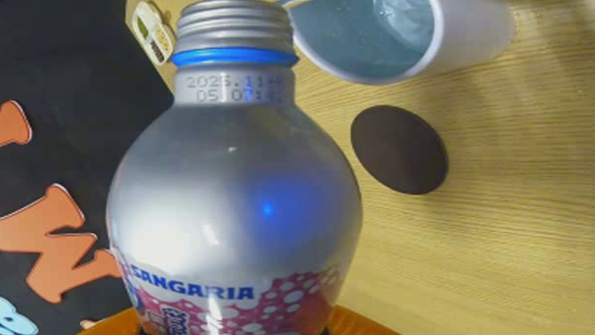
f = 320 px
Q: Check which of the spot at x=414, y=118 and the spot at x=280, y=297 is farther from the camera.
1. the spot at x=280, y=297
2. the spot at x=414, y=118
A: 2
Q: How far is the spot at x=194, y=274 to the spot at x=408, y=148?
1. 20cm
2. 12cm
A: 1
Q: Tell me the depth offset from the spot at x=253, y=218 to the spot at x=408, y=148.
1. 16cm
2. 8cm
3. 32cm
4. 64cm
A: 1
